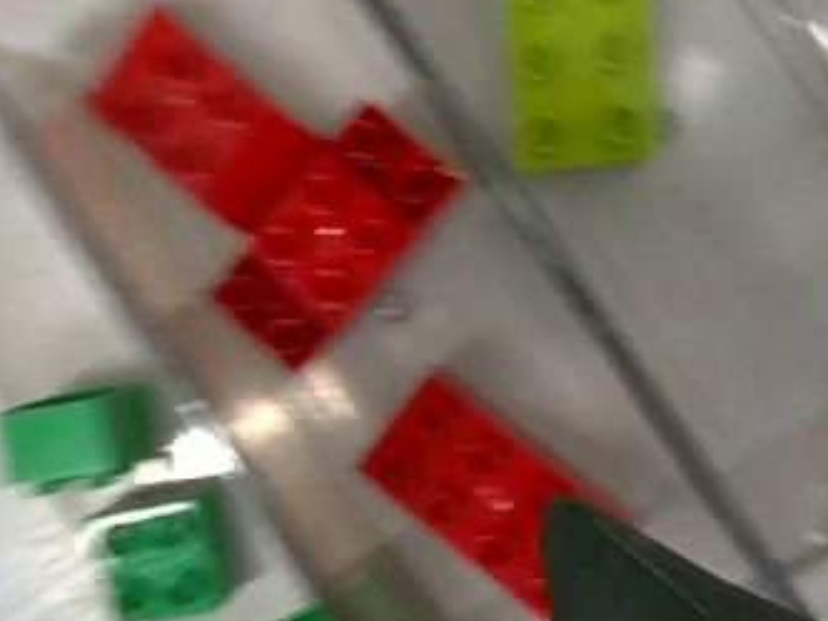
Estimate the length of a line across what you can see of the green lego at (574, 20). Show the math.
True size: about 3.0 cm
Endpoints: (509, 24), (649, 16)
Size in pixels = sqrt((649 - 509)^2 + (24 - 16)^2) = 140 px
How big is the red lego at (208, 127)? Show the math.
True size: about 5.4 cm
Endpoints: (120, 54), (281, 188)
Size in pixels = sqrt((281 - 120)^2 + (188 - 54)^2) = 209 px
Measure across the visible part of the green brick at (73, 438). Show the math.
True size: about 2.2 cm
Endpoints: (67, 395), (79, 479)
Size in pixels = sqrt((79 - 67)^2 + (479 - 395)^2) = 85 px
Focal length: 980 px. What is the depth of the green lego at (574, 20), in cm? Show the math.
Depth = focal length * true size / size in pixels = 980 * 3.0 / 140 = 21.0 cm
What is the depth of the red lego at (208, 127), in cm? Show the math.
Depth = focal length * true size / size in pixels = 980 * 5.4 / 209 = 25.3 cm
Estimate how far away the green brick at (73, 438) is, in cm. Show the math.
Depth = focal length * true size / size in pixels = 980 * 2.2 / 85 = 25.4 cm
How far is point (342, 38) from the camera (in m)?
0.252
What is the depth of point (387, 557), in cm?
26.2
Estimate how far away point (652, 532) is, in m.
0.249
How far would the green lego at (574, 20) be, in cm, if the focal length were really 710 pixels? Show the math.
Depth = focal length * true size / size in pixels = 710 * 3.0 / 140 = 15.2 cm
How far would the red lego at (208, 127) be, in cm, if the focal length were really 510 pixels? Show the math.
Depth = focal length * true size / size in pixels = 510 * 5.4 / 209 = 13.2 cm
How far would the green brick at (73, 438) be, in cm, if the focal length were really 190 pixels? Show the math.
Depth = focal length * true size / size in pixels = 190 * 2.2 / 85 = 4.9 cm
